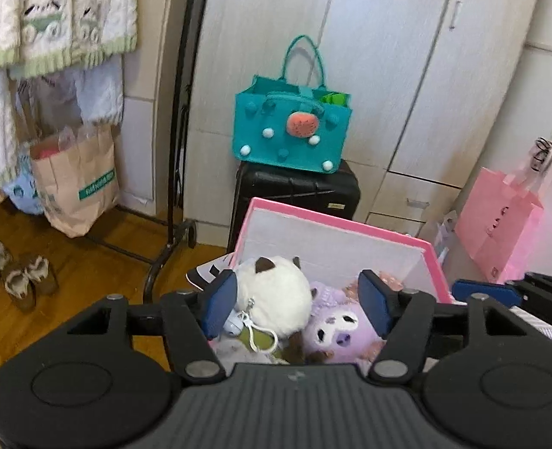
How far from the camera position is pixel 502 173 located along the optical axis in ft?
2.75

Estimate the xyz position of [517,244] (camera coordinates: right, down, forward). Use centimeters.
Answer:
(64.5, 6.7, 68.3)

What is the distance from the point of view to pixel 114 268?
44.96 inches

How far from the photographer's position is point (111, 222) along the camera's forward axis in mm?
1309

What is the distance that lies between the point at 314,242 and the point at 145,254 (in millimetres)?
1057

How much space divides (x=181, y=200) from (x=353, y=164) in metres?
0.69

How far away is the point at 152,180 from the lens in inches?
50.49

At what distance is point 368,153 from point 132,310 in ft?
3.46

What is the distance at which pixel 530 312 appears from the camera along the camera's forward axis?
17.6 centimetres

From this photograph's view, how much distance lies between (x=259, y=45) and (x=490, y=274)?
3.140 feet

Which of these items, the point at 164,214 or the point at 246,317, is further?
the point at 164,214

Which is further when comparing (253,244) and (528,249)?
(528,249)

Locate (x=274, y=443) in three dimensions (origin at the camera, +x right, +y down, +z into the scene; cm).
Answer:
(-0.1, 3.3, 4.1)

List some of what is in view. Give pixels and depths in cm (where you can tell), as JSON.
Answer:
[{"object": "black suitcase", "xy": [295, 200]}, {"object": "knitted cardigan", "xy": [54, 9], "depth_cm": 52.1}, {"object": "teal felt bag", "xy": [292, 129], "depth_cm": 77.9}, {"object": "paper bag", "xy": [76, 181], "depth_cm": 90.7}, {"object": "pink gift bag", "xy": [501, 228], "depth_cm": 76.3}, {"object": "pink-rimmed box", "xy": [333, 222], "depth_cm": 33.1}]

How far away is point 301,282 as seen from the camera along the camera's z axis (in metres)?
0.31

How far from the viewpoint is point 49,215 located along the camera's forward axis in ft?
3.07

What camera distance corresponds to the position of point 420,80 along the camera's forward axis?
2.870ft

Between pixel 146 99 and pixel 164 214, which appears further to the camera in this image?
pixel 164 214
